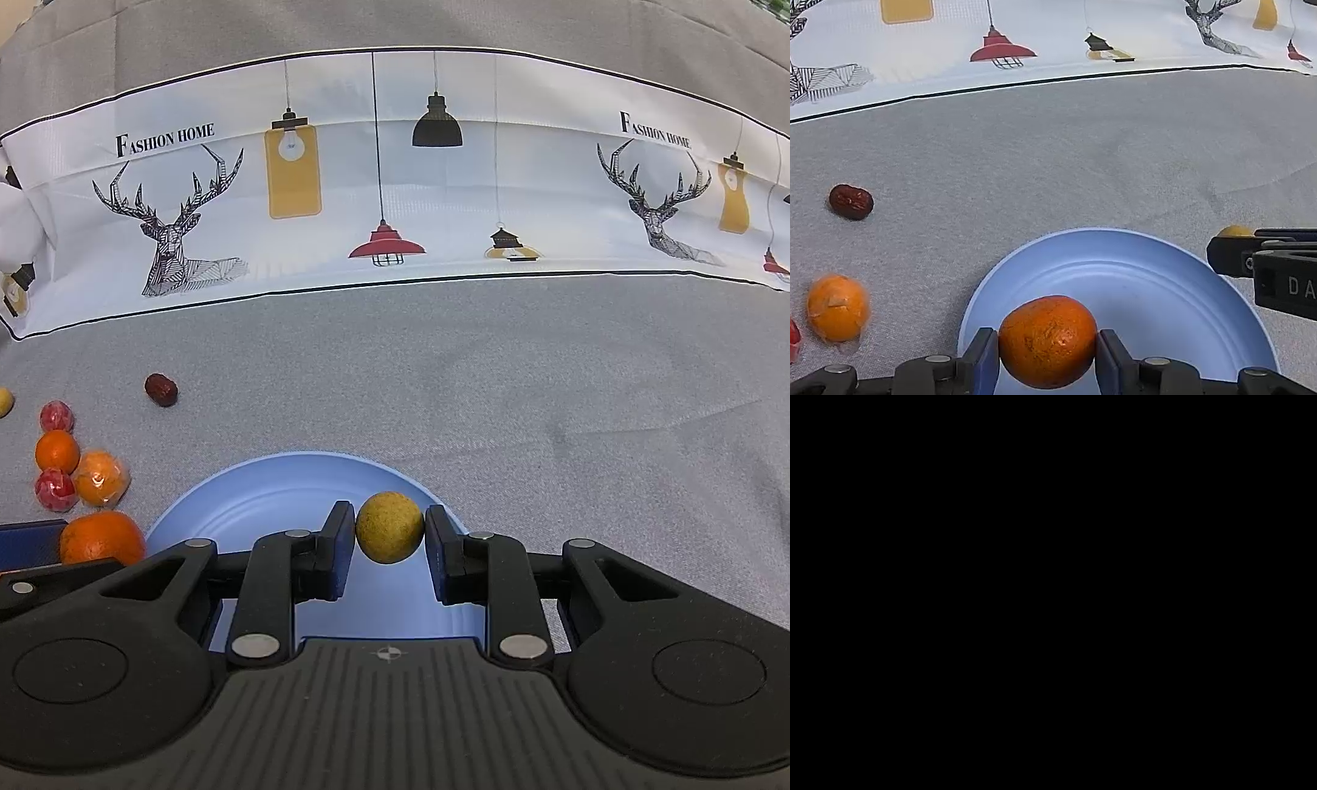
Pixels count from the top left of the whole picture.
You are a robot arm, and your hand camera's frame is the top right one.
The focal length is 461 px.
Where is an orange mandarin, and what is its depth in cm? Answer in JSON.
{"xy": [1047, 342], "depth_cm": 14.3}
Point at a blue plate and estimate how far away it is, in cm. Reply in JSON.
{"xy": [1161, 273], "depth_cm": 31.1}
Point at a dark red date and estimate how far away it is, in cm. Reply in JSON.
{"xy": [850, 201], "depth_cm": 29.7}
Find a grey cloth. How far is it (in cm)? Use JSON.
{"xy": [1124, 161], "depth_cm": 40.5}
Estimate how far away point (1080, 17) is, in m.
0.55
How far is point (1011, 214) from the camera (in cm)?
33.8
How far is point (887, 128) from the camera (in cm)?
37.6
